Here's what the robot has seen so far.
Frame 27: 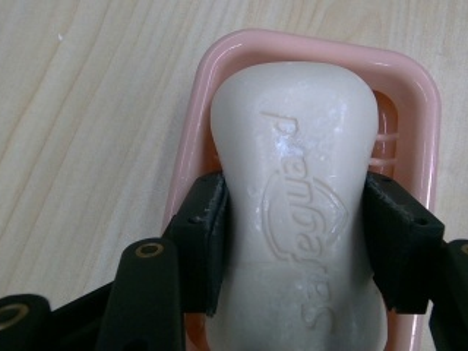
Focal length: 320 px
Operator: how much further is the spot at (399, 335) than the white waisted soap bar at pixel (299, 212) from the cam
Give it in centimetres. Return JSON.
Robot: {"answer_cm": 2.0}
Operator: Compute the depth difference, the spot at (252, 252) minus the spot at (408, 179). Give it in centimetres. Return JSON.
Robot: {"answer_cm": -2.9}
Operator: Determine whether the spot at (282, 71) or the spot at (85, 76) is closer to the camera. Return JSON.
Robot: {"answer": "spot at (282, 71)"}
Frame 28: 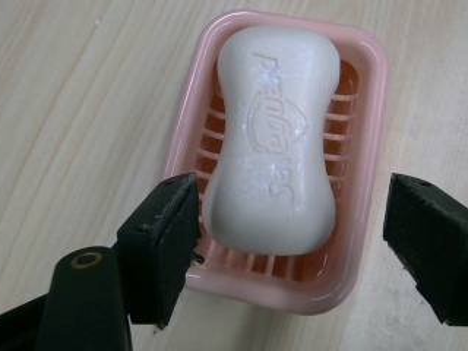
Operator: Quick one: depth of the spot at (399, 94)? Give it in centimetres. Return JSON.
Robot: {"answer_cm": 15.8}
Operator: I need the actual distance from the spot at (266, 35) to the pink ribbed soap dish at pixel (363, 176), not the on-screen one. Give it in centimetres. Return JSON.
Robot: {"answer_cm": 6.6}
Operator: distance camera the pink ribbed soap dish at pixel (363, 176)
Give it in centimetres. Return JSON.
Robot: {"answer_cm": 12.2}
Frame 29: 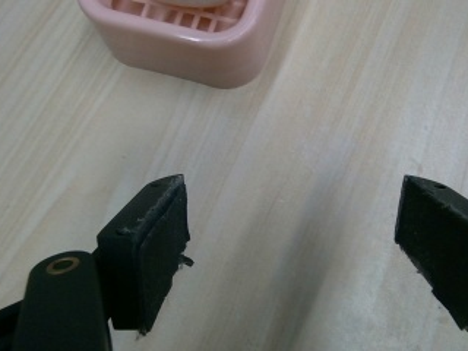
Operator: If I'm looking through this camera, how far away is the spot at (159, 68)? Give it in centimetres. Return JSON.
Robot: {"answer_cm": 16.4}
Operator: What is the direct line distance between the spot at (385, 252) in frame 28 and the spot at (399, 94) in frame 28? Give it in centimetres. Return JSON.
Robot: {"answer_cm": 8.2}
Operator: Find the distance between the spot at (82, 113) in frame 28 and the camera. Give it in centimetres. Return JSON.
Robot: {"answer_cm": 18.0}
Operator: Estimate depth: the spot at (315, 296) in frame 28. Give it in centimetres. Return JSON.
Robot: {"answer_cm": 11.8}
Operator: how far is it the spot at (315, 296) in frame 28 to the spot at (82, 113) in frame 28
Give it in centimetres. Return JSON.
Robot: {"answer_cm": 15.1}
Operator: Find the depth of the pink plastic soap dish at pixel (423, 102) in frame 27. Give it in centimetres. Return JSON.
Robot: {"answer_cm": 10.0}
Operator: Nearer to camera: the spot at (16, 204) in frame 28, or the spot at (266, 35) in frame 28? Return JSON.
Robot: {"answer": "spot at (266, 35) in frame 28"}
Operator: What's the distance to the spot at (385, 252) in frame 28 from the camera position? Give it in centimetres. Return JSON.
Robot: {"answer_cm": 14.6}
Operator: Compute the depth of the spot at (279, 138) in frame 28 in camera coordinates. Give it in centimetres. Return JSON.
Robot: {"answer_cm": 11.2}
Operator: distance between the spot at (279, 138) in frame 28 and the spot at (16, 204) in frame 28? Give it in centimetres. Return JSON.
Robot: {"answer_cm": 14.7}
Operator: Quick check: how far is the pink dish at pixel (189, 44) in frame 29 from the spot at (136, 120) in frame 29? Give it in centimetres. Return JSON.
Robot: {"answer_cm": 4.9}
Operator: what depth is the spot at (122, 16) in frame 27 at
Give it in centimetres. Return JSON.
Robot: {"answer_cm": 15.1}
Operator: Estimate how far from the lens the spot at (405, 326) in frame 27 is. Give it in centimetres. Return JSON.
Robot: {"answer_cm": 9.1}
